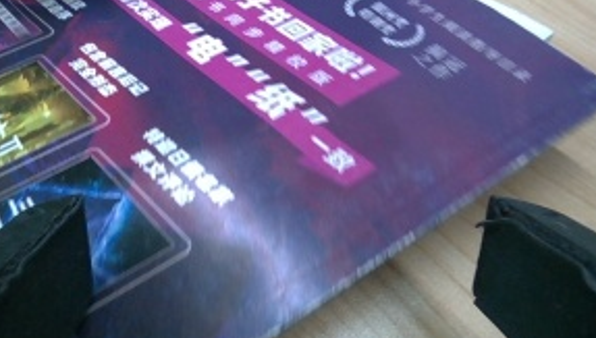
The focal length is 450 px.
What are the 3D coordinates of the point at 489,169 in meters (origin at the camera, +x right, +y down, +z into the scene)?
(0.042, 0.000, 0.105)

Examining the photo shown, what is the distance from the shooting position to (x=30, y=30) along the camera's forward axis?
143 mm

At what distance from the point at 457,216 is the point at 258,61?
7.4 cm

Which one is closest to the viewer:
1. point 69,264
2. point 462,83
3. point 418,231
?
point 69,264

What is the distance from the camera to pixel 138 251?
8.7 centimetres

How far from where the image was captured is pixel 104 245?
0.09 metres

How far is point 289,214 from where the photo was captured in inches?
3.72

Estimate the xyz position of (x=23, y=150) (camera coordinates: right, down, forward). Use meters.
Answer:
(-0.065, -0.005, 0.101)

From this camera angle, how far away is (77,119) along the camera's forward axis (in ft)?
0.36

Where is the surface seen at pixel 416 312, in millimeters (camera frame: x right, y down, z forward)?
(31, 38, 123)

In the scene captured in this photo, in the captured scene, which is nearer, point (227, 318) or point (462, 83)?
point (227, 318)

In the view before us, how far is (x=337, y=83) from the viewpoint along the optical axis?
0.403 ft

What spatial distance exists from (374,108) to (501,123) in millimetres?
30

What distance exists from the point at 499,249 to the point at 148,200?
70 mm

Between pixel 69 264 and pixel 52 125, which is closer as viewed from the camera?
pixel 69 264

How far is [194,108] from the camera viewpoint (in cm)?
11.3

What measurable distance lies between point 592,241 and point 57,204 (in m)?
0.09

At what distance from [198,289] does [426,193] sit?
5.2cm

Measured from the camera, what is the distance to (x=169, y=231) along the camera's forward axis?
0.09 m

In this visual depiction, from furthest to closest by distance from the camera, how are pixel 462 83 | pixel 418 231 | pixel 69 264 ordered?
pixel 462 83
pixel 418 231
pixel 69 264

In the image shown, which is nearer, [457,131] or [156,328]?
[156,328]

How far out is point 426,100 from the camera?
0.12 metres
